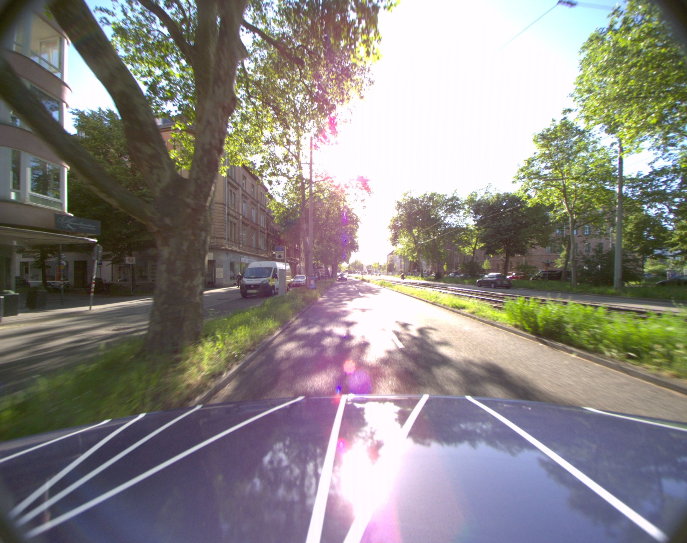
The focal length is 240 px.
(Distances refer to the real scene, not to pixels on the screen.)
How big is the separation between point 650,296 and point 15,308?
103 ft

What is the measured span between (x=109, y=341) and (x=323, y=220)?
121 ft

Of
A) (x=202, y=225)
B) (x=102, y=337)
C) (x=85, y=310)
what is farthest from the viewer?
(x=85, y=310)

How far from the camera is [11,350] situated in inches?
219

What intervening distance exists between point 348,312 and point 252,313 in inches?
146

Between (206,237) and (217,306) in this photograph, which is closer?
(206,237)

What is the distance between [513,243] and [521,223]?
4884 millimetres

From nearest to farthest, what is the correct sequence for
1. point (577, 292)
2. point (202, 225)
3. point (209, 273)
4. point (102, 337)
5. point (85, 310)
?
point (202, 225) < point (102, 337) < point (85, 310) < point (577, 292) < point (209, 273)

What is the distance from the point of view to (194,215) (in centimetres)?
361

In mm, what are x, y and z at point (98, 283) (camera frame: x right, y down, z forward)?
(-21580, 855, 21171)

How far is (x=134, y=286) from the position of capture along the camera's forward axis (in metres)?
20.1

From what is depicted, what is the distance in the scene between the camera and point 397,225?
5415 centimetres

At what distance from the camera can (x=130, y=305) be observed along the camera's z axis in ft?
42.6

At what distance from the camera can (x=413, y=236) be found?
2266 inches

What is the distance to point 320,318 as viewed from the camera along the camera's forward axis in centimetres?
898

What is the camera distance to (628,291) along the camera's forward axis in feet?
53.2

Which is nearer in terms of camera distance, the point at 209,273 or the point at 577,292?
the point at 577,292

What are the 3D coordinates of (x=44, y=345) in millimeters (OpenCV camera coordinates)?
(-7417, 1766, 5949)

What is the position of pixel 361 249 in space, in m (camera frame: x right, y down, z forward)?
(4.54, -6.47, 64.43)

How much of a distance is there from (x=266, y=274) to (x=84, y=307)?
30.4 ft

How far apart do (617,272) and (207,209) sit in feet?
84.7

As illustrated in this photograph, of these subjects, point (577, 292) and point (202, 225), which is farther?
point (577, 292)

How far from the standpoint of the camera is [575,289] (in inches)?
783
